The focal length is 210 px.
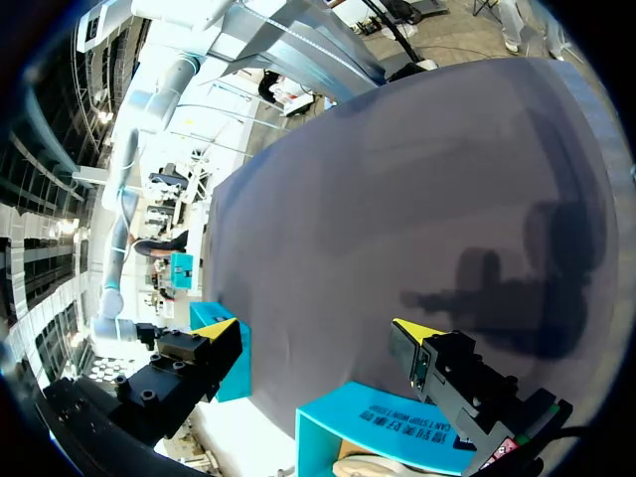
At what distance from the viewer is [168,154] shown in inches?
141.80

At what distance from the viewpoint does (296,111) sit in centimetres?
197.8

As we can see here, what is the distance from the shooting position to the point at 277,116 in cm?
238.4

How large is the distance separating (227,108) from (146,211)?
427.3 cm

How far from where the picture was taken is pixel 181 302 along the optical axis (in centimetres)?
494.6

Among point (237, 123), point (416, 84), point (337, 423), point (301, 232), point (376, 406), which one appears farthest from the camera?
point (237, 123)

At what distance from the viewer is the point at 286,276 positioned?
0.529 meters

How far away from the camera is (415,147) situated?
319 mm

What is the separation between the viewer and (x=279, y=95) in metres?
2.066

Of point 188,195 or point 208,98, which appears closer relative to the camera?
point 208,98

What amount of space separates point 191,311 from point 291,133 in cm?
83.7

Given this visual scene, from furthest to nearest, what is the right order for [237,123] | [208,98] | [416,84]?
[237,123]
[208,98]
[416,84]

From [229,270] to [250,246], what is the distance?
211 mm

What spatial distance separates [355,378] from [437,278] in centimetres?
24.5

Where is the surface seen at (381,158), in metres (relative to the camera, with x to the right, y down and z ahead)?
(0.125, -0.164, 0.371)

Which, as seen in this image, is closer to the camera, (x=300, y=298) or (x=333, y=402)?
(x=333, y=402)

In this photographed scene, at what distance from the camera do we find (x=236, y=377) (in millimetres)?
578

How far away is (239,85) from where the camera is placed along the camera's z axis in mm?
2495

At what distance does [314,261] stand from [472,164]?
1.217ft

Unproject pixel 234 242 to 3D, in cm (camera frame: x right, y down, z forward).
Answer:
(-33.3, -0.1, 80.7)

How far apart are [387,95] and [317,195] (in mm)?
293

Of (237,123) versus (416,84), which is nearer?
(416,84)

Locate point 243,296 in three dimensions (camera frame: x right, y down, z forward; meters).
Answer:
(-0.254, 0.188, 0.692)
